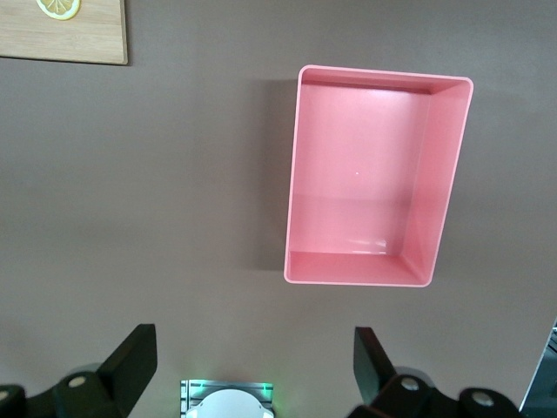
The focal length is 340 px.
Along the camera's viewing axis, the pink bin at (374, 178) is 23 in out.
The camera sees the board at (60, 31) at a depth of 19 in.
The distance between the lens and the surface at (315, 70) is 18 in.
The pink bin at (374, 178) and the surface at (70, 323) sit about 25 in from each other.
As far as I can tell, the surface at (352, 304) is 26 in from the camera.
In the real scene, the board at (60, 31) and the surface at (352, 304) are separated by 26 in, point to point.
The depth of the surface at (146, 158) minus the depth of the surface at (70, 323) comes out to -4 in.
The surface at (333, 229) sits 24 in from the camera.
